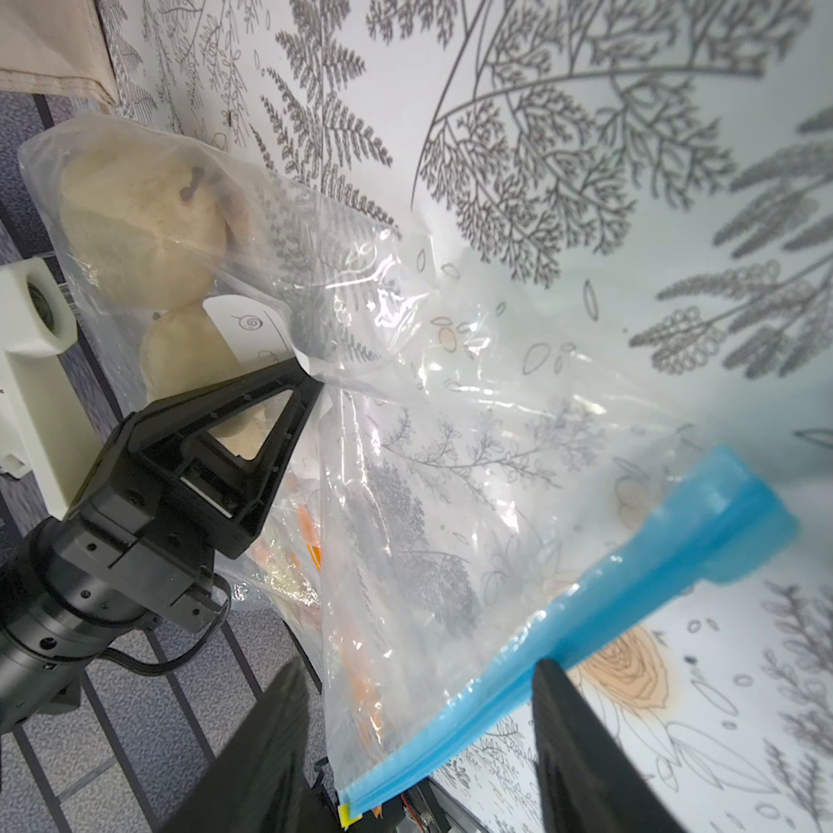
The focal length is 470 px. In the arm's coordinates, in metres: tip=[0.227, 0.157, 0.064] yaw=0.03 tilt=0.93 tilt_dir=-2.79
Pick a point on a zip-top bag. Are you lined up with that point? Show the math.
Zip-top bag: at (461, 467)
Going straight down, the gripper lands at: (588, 535)
Gap right in the picture ≈ -0.047 m
Gap up in the picture ≈ -0.015 m, after correcting for the viewing angle (in raw pixels, the point is above the landing spot)
Picture right, in the arm's axes = (cos(yaw), sin(yaw)) = (cos(0.03), sin(0.03)) = (1.000, 0.030)
Picture up, in the arm's axes = (-sin(yaw), cos(yaw)) = (-0.030, 1.000)
Move = gap right * picture right + gap up * picture up = -0.047 * (1.000, 0.030) + (-0.015) * (-0.030, 1.000) = (-0.047, -0.016) m
Goal = tip + move = (0.227, 0.157) + (-0.047, -0.016) = (0.180, 0.141) m
Distance to move = sqrt((-0.047)^2 + (-0.016)^2) = 0.050 m
Lined up (within 0.02 m)? 0.050 >= 0.02, so no
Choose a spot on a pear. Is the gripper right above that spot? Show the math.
Pear: at (135, 216)
Going straight down, the gripper lands at: (588, 535)
Gap right in the picture ≈ -0.220 m
Gap up in the picture ≈ 0.026 m
Picture right, in the arm's axes = (cos(yaw), sin(yaw)) = (cos(0.03), sin(0.03)) = (1.000, 0.030)
Picture up, in the arm's axes = (-sin(yaw), cos(yaw)) = (-0.030, 1.000)
Move = gap right * picture right + gap up * picture up = -0.220 * (1.000, 0.030) + 0.026 * (-0.030, 1.000) = (-0.221, 0.019) m
Goal = tip + move = (0.227, 0.157) + (-0.221, 0.019) = (0.006, 0.176) m
Distance to move = sqrt((-0.221)^2 + 0.019^2) = 0.222 m
Lined up (within 0.02 m)? 0.222 >= 0.02, so no
